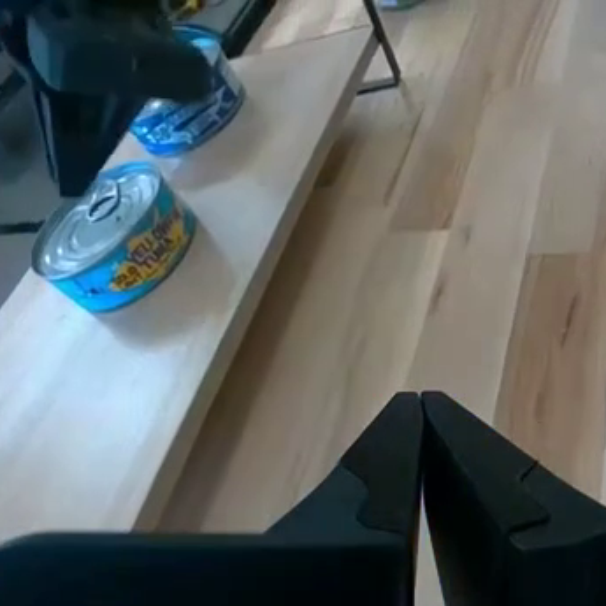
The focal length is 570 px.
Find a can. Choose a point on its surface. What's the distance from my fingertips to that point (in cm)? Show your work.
Where the fingertips would meet: pixel (425, 421), depth ≈ 11.0 cm
Can: pixel (113, 243), depth ≈ 28.7 cm
Ahead = object depth − fingertip depth = 28.7 − 11.0 = 17.7 cm
Right of the fingertips ≈ -14.1 cm
Down from the fingertips ≈ -5.9 cm
Total distance = √(ahead² + right² + down²) = √(17.7² + (-14.1)² + (-5.9)²) = 23.4 cm
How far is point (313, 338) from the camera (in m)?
0.300
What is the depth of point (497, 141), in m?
0.333
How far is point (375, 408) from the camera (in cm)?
26.0
